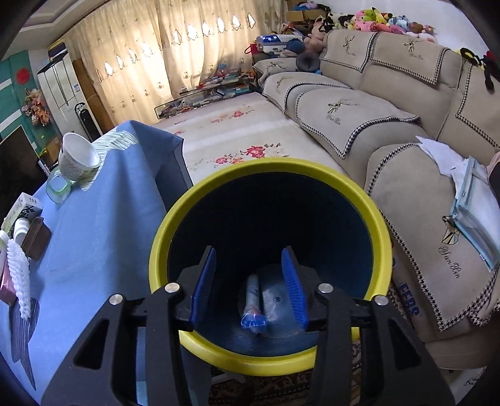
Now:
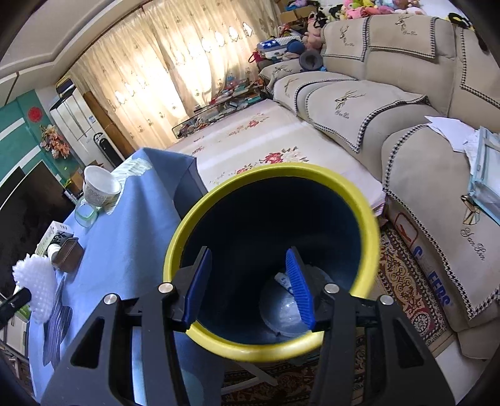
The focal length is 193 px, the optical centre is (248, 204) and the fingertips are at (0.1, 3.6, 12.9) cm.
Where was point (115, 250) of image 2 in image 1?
[93, 234]
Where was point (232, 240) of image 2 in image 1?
[222, 234]
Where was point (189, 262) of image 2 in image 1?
[177, 256]
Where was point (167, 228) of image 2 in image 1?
[149, 214]
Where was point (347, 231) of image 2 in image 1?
[348, 234]
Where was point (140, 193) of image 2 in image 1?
[122, 170]
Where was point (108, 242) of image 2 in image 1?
[82, 224]
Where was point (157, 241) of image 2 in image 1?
[139, 227]
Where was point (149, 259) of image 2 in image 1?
[129, 248]
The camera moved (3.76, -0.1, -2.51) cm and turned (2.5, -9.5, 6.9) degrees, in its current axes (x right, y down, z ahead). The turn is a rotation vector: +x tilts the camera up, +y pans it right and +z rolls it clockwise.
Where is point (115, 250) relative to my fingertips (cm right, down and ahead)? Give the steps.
Same point in image 1: (93, 234)
Lens distortion: too large to triangulate
Depth ~ 20.1 cm
Right of the camera ~ -17.2 cm
Down from the camera ~ 5.9 cm
Offset = (right, down, depth) - fingertips = (-17.2, 5.9, 20.1) - (0.1, 3.6, 12.9) = (-17.3, 2.3, 7.2) cm
If I closed now, would that point be between the fingertips? no
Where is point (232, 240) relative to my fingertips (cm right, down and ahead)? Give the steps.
Same point in image 1: (222, 234)
Lens distortion: small
Corrected for the turn = (222, 234) rotated by (-2.5, 9.5, -6.9) degrees = (258, 243)
Shift in x = 258 - 232 = 26 px
Pixels from centre = 258 - 248 = 10 px
Depth = (focal length * move right - pixels from centre * move ahead) / shift = (193 * 3.76 - 10 * (-2.51)) / 26 = (725.68 - (-25.1)) / 26 = 750.78 / 26 = 28.9 cm
Right of the camera ~ -2.4 cm
Down from the camera ~ 5.6 cm
Offset = (right, down, depth) - fingertips = (-2.4, 5.6, 28.9) - (0.1, 3.6, 12.9) = (-2.5, 2.0, 16.0) cm
If I closed now, would that point be between the fingertips? no
